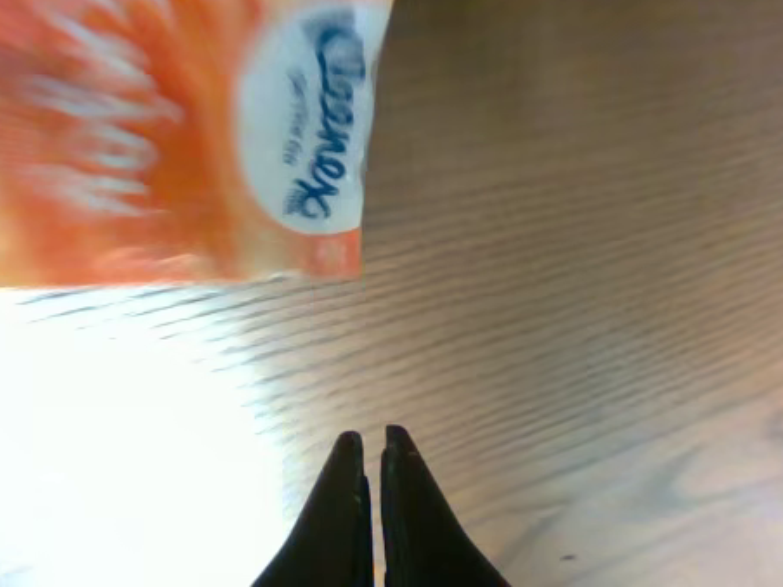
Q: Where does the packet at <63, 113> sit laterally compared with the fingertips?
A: Left by 5.2 cm.
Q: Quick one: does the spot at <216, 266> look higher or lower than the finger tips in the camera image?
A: Higher.
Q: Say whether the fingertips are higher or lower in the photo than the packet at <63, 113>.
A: Lower.
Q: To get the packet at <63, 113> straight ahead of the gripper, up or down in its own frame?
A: Up.
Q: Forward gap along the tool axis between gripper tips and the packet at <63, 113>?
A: 2.7 cm.
